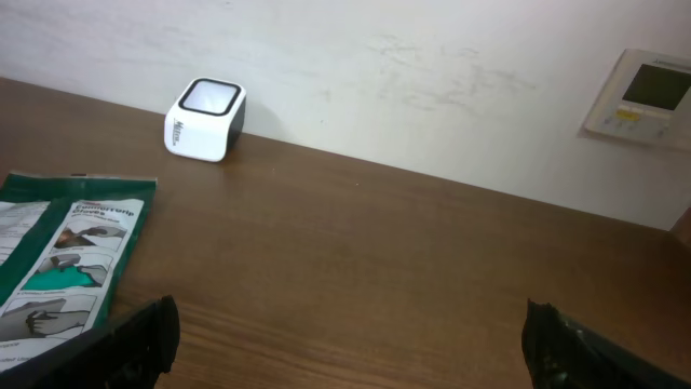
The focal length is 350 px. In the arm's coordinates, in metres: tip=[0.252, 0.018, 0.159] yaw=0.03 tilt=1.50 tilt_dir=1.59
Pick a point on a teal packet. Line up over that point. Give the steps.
Teal packet: pixel (72, 216)
Going straight down, the gripper lands: below the picture
Gap right in the picture ~ -0.238 m
Gap up in the picture ~ 0.215 m
Picture right, in the arm's axes = (cos(yaw), sin(yaw)) = (cos(0.03), sin(0.03)) = (1.000, 0.030)
Picture up, in the arm's axes = (-sin(yaw), cos(yaw)) = (-0.030, 1.000)
Move = gap right * picture right + gap up * picture up = -0.238 * (1.000, 0.030) + 0.215 * (-0.030, 1.000) = (-0.244, 0.208) m
Goal = tip + move = (0.252, 0.018) + (-0.244, 0.208) = (0.008, 0.226) m
Distance to move = sqrt((-0.244)**2 + 0.208**2) = 0.321 m
Lined up before moving (within 0.02 m)? 0.321 >= 0.02, so no
